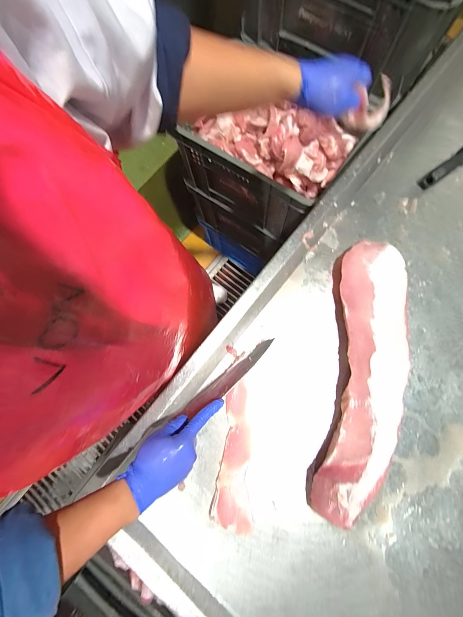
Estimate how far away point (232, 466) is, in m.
0.47
